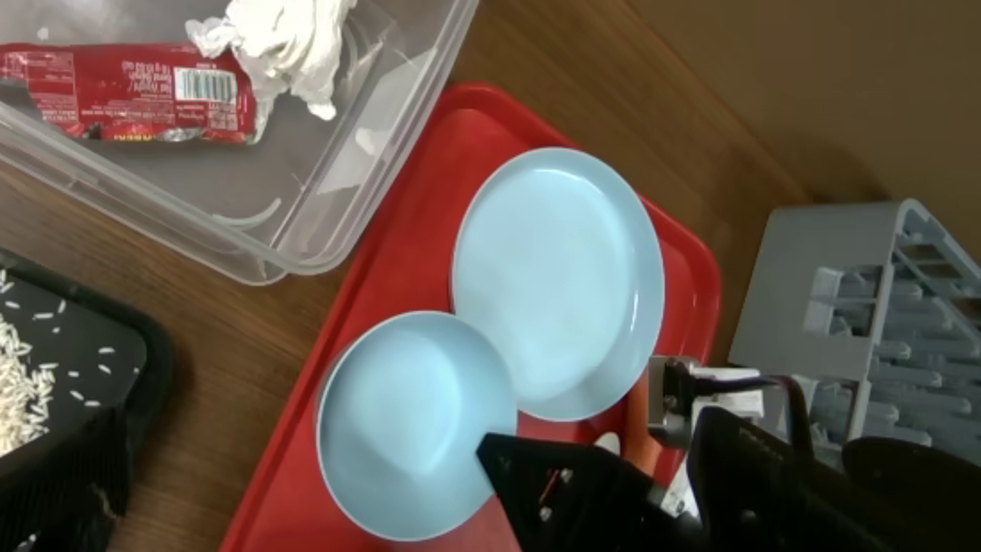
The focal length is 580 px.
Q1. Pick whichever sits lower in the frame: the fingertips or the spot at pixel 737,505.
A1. the spot at pixel 737,505

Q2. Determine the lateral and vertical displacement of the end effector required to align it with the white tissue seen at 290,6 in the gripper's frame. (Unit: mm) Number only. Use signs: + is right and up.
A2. (-64, 45)

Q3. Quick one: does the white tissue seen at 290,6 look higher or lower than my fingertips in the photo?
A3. higher

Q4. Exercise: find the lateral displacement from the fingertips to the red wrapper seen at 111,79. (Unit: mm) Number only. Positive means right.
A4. -145

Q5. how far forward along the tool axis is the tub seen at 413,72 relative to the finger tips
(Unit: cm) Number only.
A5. 22.8

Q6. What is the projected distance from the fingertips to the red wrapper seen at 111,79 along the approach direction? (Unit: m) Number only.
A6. 0.210

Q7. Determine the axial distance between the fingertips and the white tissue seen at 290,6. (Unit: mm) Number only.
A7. 252

